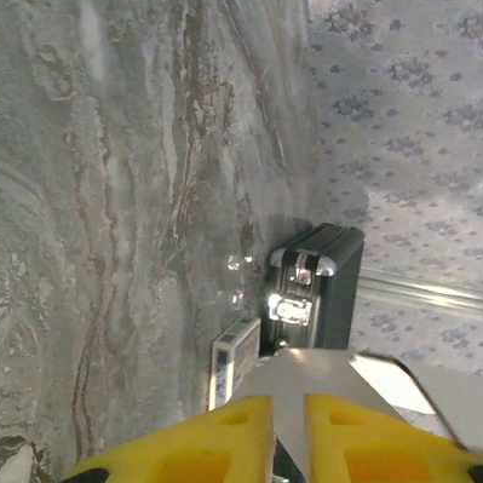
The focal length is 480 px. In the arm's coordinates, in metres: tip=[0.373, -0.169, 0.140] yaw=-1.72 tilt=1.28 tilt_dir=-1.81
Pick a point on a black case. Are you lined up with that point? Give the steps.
Black case: at (315, 271)
Where the gripper would land if lowered vertically: left of the picture
Offset right in the picture ≈ 0.295 m
Offset up in the picture ≈ -0.170 m
Picture right, in the arm's axes = (cos(yaw), sin(yaw)) = (cos(-1.72), sin(-1.72)) = (-0.149, -0.989)
Picture up, in the arm's axes = (-sin(yaw), cos(yaw)) = (0.989, -0.149)
Move = offset right × picture right + offset up × picture up = 0.295 × (-0.149, -0.989) + (-0.170) × (0.989, -0.149) = (-0.212, -0.266) m
Target = tip + move = (0.373, -0.169) + (-0.212, -0.266) = (0.161, -0.435) m
Distance to move = √((-0.212)² + (-0.266)²) = 0.340 m
Lined up (within 0.02 m)? 0.340 ≥ 0.02, so no
